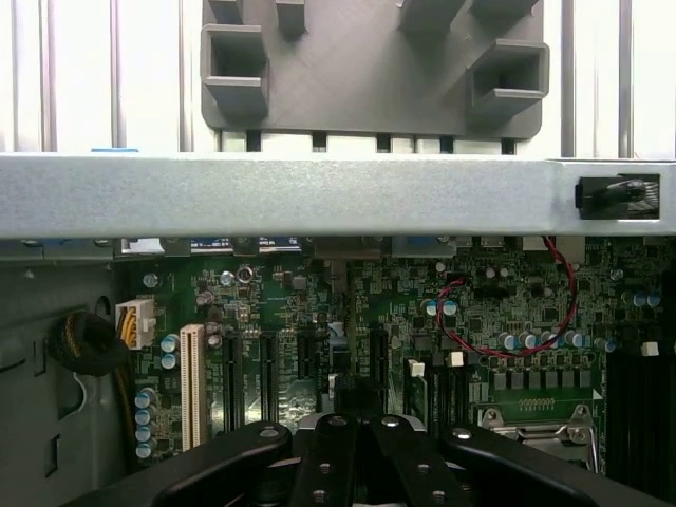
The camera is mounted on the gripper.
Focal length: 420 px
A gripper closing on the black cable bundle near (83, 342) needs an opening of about 3.3 cm.
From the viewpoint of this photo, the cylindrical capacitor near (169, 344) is 22.6 cm away.
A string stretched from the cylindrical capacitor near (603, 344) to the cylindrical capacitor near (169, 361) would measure 25.1 cm.
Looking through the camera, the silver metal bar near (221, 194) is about 8.3 cm away.
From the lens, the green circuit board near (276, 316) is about 23.4 cm away.
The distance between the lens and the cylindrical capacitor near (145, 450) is 22.4 cm.
